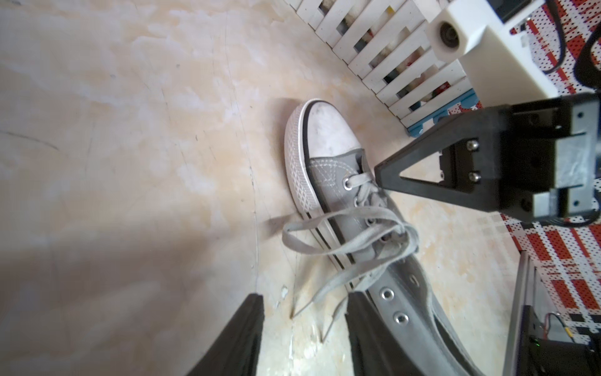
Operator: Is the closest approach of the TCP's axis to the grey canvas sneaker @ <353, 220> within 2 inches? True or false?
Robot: True
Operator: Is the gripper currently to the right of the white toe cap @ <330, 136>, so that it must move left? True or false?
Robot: False
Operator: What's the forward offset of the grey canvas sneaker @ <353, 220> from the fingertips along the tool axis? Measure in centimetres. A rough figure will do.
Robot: 7 centimetres
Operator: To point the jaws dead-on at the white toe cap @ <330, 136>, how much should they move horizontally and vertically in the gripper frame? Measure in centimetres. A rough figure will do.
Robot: Right: 2 centimetres, up: 4 centimetres
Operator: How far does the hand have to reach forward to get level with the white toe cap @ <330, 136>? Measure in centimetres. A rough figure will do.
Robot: 10 centimetres
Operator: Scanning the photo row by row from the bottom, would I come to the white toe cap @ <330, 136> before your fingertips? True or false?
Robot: False
